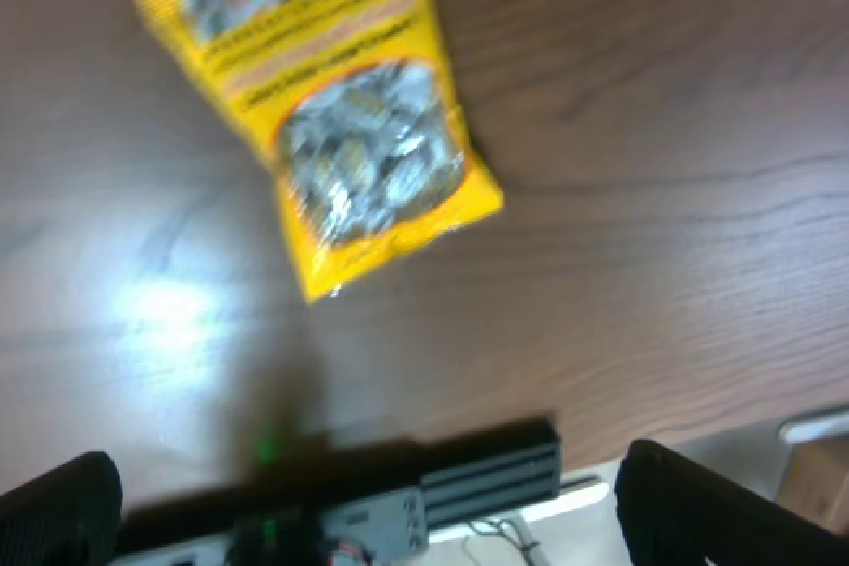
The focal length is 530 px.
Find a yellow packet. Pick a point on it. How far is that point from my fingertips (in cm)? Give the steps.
Where the fingertips would meet: pixel (357, 482), depth ≈ 9.5 cm
Yellow packet: pixel (322, 72), depth ≈ 21.5 cm
Ahead = object depth − fingertip depth = 21.5 − 9.5 = 12.0 cm
Right of the fingertips ≈ -1.5 cm
Down from the fingertips ≈ -12.4 cm
Total distance = √(ahead² + right² + down²) = √(12.0² + (-1.5)² + (-12.4)²) = 17.3 cm
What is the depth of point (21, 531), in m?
0.071
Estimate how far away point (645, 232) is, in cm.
31.6
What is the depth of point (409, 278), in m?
0.298
